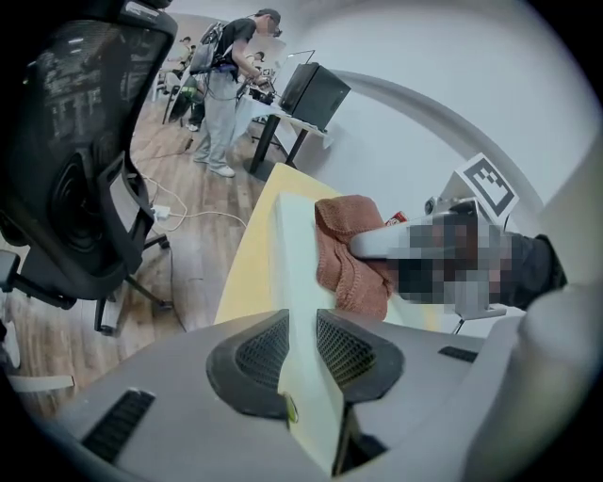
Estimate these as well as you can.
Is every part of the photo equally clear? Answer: No, an area on the right is pixelated, and the corners of the image are dark.
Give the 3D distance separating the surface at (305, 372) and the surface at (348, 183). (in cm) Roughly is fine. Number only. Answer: 145
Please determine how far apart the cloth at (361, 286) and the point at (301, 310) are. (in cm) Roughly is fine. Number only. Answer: 6
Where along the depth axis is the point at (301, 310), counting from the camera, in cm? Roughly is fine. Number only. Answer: 12
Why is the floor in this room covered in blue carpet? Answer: It isn't; it looks like wood.
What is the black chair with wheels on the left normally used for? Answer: It is normally used for sitting on, such as at a desk.
